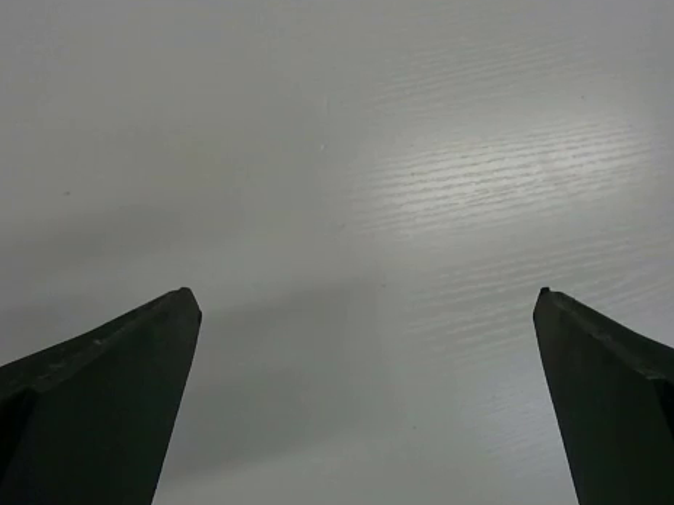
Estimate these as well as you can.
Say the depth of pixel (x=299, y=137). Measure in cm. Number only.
27.0
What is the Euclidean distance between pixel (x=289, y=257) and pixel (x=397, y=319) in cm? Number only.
6.0
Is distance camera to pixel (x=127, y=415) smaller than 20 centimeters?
yes
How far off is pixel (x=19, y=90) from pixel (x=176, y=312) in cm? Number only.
17.8
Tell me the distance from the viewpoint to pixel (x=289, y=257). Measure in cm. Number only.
27.3
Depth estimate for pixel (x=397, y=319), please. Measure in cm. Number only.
27.8
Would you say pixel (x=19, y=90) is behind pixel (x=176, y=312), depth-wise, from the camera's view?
yes
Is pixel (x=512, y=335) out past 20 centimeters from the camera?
yes
